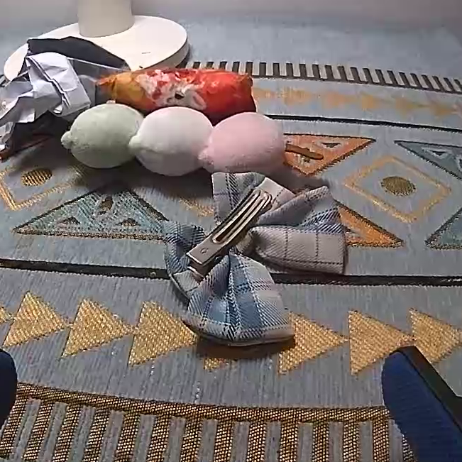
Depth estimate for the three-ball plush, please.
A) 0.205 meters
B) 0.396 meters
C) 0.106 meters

A) 0.205 meters

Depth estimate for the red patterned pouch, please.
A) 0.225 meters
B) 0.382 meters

A) 0.225 meters

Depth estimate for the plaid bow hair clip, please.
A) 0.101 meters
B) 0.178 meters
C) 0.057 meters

B) 0.178 meters

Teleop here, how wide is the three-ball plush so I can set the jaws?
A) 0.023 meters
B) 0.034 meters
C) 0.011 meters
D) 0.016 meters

B) 0.034 meters

